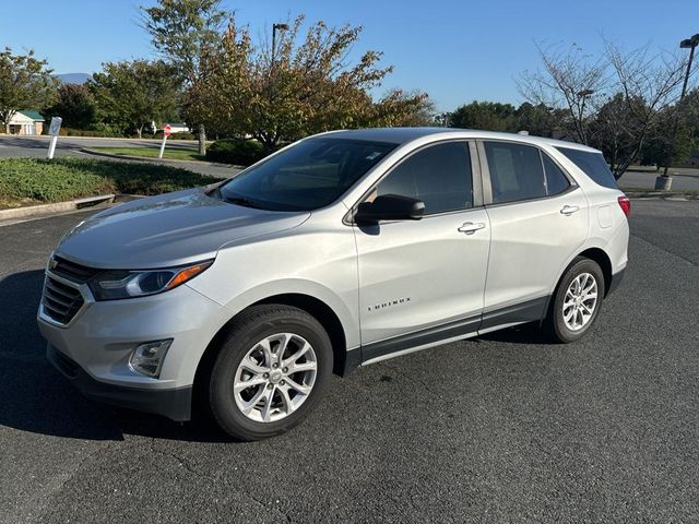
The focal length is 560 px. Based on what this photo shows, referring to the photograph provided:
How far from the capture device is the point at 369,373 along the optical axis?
3988 millimetres

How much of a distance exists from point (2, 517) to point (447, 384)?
8.61 ft

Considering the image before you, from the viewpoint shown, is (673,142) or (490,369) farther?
(673,142)

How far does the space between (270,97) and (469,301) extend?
1103 cm

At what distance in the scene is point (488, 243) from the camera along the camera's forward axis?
382 cm

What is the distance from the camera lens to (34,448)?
2.91m

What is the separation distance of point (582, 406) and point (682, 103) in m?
17.8

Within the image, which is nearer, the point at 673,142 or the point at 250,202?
the point at 250,202

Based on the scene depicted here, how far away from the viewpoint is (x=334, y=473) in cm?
283

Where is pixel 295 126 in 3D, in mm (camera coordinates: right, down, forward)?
(-1275, -3208, 13180)

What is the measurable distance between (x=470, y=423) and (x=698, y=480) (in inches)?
46.7

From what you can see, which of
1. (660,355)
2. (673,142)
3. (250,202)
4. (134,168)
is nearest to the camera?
(250,202)

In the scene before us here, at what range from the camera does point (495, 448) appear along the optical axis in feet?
10.2

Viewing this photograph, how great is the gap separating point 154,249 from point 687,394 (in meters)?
3.60

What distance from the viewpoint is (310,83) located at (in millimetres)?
14164

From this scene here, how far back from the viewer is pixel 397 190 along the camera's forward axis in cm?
353

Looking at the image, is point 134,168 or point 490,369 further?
point 134,168

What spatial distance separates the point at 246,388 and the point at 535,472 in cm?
158

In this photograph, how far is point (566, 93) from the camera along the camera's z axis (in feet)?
60.2

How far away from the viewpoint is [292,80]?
1337cm

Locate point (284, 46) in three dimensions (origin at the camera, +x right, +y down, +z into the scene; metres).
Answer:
(-1.68, -5.57, 14.43)

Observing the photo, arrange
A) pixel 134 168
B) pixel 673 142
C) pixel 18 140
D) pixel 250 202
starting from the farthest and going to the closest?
pixel 18 140, pixel 673 142, pixel 134 168, pixel 250 202

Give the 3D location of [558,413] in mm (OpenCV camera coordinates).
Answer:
(1326, 959, 3541)
